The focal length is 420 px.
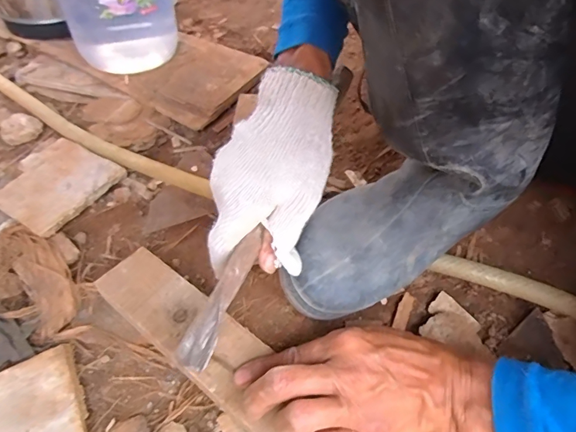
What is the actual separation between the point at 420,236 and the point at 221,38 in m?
0.49

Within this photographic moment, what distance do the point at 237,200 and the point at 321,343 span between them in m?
0.12

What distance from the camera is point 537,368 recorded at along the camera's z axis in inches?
10.25

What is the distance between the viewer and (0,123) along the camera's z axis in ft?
1.77

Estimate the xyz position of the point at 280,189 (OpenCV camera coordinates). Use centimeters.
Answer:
(-0.6, -2.0, 31.1)

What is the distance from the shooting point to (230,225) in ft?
1.04

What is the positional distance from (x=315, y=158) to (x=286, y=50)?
0.304 ft

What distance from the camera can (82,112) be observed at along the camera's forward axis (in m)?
0.57

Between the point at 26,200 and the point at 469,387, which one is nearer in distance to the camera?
the point at 469,387

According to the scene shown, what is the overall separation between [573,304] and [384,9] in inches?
12.35

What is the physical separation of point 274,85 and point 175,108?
0.26m

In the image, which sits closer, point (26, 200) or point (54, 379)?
point (54, 379)

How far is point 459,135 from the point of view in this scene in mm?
277

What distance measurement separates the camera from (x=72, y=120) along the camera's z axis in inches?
22.34

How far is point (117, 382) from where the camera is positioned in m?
0.36

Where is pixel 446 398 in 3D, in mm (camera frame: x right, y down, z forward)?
(103, 118, 275)

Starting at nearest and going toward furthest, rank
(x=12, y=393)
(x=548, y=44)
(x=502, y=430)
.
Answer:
(x=548, y=44) → (x=502, y=430) → (x=12, y=393)

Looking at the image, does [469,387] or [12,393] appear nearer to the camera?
[469,387]

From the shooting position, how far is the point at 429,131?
0.27m

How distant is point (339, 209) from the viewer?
0.39 m

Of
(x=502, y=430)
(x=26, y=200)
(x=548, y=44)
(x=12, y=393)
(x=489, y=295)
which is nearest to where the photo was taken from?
(x=548, y=44)

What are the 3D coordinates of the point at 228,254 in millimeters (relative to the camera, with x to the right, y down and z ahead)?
(-47, 30, 331)

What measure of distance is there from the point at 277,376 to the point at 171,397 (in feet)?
0.43
